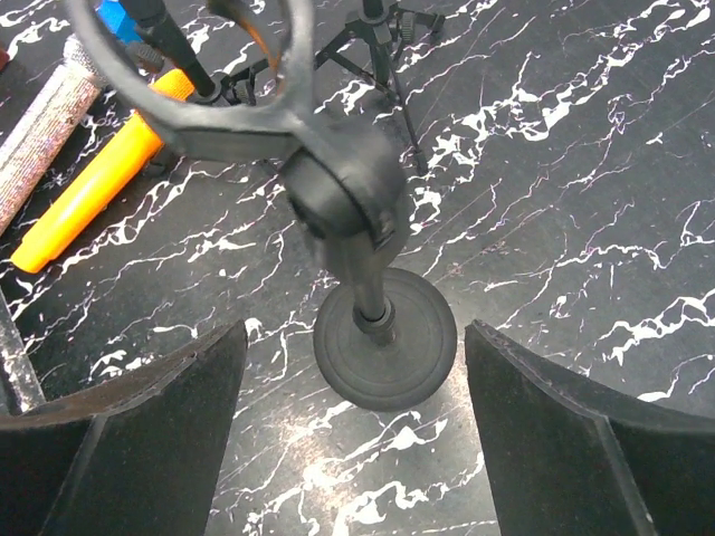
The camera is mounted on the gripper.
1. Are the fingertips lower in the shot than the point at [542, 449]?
no
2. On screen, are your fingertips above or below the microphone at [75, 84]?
below
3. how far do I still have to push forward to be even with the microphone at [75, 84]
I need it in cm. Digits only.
32.7
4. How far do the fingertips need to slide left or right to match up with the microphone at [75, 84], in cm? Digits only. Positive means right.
-27.2
